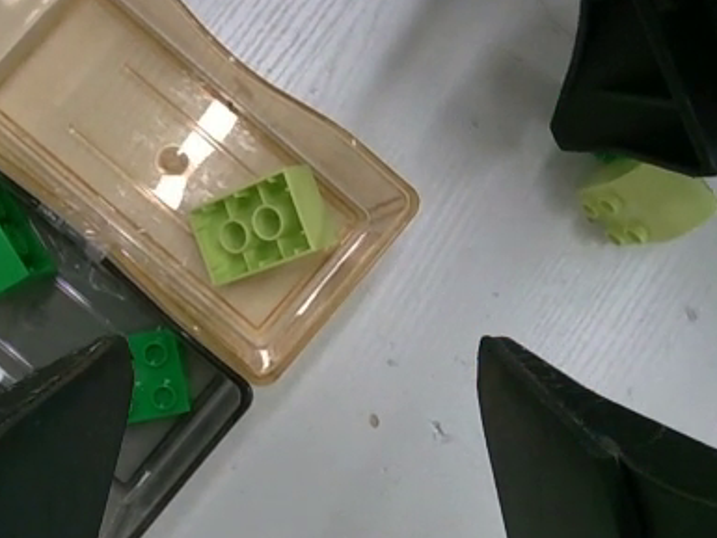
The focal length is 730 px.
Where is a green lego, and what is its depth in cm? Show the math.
Position in the image: (270, 224)
Endpoints: (200, 247), (323, 202)
Size in the image = √((323 - 200)² + (247 - 202)²) = 131 px
Actual size ≈ 5.1 cm
Distance = focal length × actual size / size in the image = 730 × 5.1 / 131 = 28.4 cm
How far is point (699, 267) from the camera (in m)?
0.31
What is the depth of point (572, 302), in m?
0.30
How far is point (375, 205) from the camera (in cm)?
29.0
